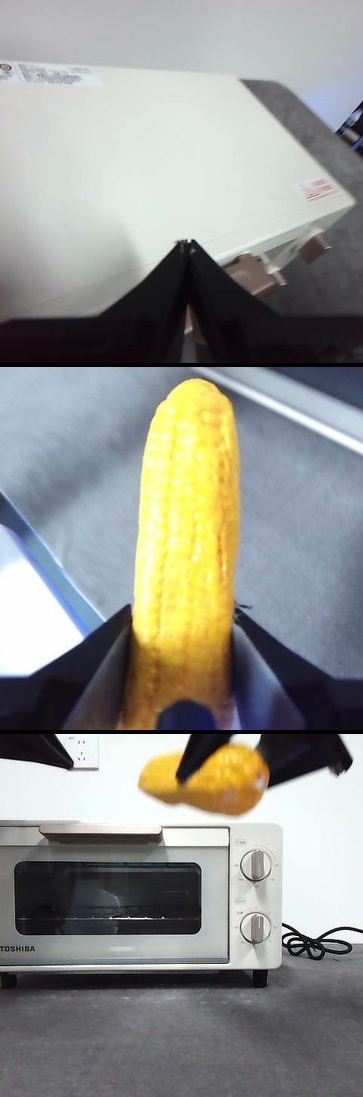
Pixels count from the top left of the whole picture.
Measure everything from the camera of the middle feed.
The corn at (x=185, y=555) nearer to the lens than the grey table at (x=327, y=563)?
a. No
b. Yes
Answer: b
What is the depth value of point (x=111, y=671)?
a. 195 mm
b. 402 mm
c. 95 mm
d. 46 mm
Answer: c
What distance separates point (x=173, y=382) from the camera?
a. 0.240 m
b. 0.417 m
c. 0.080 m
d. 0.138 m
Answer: b
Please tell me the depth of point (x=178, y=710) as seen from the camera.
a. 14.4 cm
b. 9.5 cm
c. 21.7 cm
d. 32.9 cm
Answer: b
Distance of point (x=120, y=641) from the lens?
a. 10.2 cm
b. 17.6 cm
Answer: a
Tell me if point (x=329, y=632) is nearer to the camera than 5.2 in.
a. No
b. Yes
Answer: a
